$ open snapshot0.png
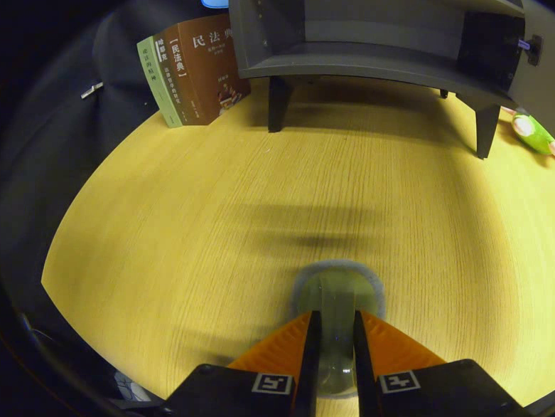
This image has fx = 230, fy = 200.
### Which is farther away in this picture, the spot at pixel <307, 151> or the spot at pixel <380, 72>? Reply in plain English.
The spot at pixel <307, 151> sits farther back.

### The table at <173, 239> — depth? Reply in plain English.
That's 10.5 inches.

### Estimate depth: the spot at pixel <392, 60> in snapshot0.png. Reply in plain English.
About 9.4 inches from the camera.

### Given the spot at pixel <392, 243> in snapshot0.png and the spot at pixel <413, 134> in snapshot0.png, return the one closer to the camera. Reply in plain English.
The spot at pixel <392, 243> in snapshot0.png, it seems.

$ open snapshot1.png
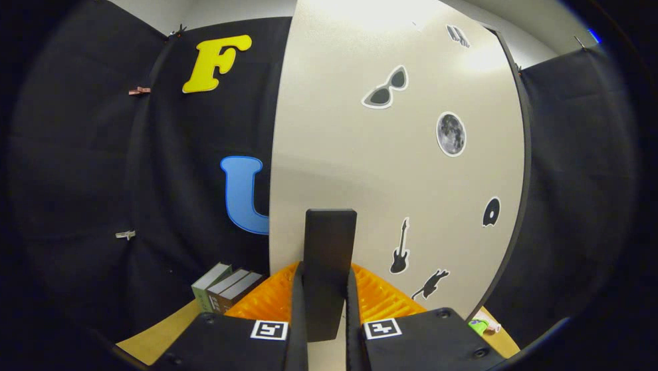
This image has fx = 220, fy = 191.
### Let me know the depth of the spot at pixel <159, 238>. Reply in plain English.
It's 28.0 inches away.

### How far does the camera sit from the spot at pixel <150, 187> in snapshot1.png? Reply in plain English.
Its depth is about 27.0 inches.

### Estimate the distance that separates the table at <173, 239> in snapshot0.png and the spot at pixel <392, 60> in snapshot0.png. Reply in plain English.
Approximately 15.7 inches.

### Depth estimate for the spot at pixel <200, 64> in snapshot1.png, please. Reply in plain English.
Maybe 25.6 inches.

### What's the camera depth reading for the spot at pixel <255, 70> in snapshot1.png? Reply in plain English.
Roughly 26.4 inches.

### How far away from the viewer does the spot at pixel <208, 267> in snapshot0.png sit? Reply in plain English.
Around 9.1 inches.

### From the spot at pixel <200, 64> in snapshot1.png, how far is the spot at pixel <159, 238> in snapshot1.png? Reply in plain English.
Roughly 34.4 inches.

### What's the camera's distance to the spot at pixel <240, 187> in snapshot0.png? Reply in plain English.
It's 11.5 inches away.

